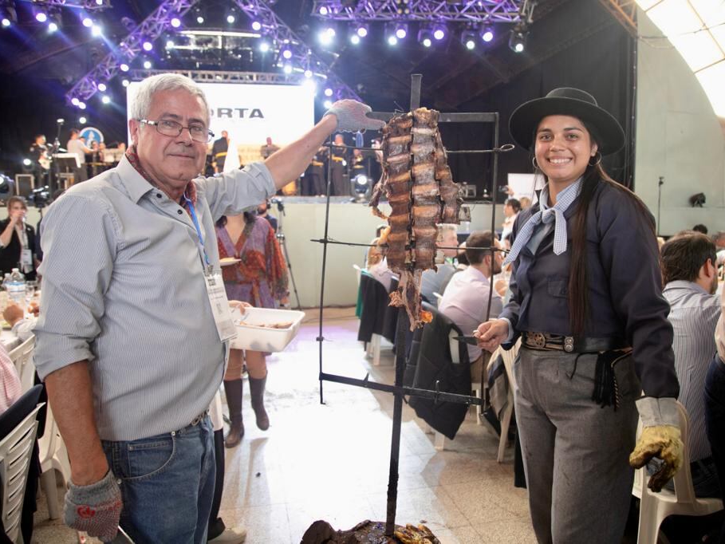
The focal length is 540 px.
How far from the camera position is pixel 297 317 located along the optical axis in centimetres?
307

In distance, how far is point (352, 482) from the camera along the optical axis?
9.70 ft

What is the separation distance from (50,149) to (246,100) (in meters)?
4.02

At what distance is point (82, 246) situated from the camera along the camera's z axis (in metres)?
1.13

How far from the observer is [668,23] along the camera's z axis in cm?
914

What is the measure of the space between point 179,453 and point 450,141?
14.0m

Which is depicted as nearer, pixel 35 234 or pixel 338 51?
pixel 35 234

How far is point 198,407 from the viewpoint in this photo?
131 centimetres

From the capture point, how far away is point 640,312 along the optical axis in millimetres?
1425

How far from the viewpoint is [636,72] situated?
9.70 metres

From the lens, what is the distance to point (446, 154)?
1669mm

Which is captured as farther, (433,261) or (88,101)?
(88,101)

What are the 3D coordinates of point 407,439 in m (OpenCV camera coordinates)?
(0.30, 1.11, 3.57)

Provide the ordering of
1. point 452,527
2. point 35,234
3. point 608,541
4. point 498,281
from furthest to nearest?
point 35,234, point 498,281, point 452,527, point 608,541

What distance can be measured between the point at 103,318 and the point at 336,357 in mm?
4407

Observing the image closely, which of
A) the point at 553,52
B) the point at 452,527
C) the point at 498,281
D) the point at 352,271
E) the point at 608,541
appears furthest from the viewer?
the point at 553,52

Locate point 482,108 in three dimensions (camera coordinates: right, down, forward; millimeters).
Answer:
(3036, -4111, 13502)

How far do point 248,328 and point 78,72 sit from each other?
47.0ft

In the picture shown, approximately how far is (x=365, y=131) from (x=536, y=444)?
1.24 metres

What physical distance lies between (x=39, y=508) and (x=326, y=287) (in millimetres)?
6017

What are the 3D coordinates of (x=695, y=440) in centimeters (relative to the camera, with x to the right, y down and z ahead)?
(124, 63, 199)

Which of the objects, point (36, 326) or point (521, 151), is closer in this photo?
point (36, 326)

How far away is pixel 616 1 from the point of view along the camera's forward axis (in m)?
9.16
